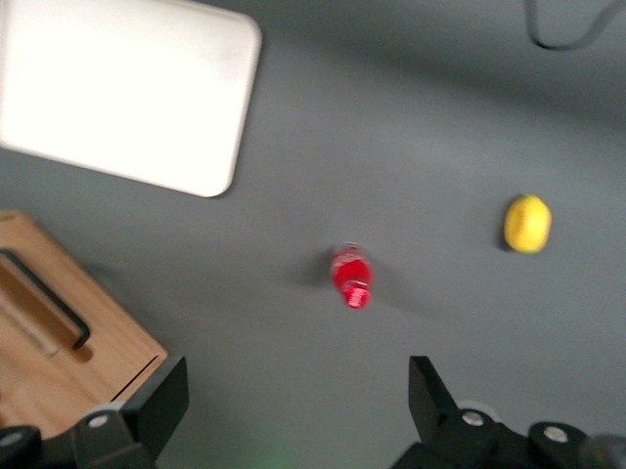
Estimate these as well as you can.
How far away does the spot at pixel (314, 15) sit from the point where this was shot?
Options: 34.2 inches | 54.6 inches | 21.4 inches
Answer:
21.4 inches
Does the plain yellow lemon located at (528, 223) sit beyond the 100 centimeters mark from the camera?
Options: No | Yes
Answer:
No
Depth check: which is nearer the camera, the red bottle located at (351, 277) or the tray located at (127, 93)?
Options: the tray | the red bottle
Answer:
the red bottle
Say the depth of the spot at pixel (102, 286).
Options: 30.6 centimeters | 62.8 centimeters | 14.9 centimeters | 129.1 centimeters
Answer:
62.8 centimeters
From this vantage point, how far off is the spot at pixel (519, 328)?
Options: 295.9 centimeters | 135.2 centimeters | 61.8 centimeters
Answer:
61.8 centimeters
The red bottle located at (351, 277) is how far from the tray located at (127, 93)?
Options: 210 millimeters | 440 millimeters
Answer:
440 millimeters
